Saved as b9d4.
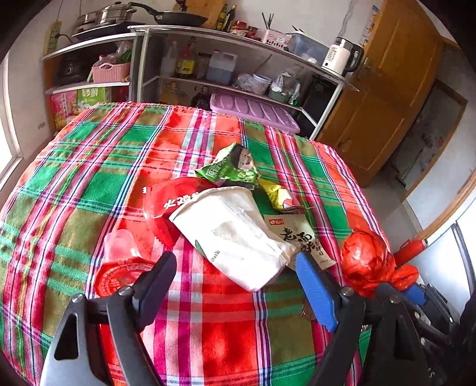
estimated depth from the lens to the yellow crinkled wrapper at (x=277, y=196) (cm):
18.6
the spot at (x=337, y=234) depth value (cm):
20.7
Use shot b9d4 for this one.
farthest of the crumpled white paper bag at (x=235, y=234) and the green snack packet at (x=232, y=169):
green snack packet
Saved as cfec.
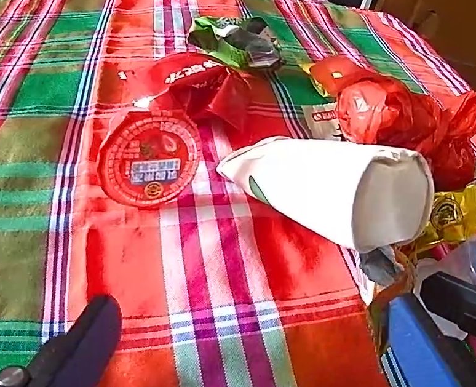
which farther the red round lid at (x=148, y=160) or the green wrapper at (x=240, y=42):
green wrapper
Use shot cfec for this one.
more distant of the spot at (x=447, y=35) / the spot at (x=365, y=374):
spot at (x=447, y=35)
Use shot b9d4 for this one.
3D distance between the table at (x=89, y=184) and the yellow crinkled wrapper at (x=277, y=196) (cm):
20.3
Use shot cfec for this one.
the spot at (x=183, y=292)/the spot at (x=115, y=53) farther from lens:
spot at (x=115, y=53)
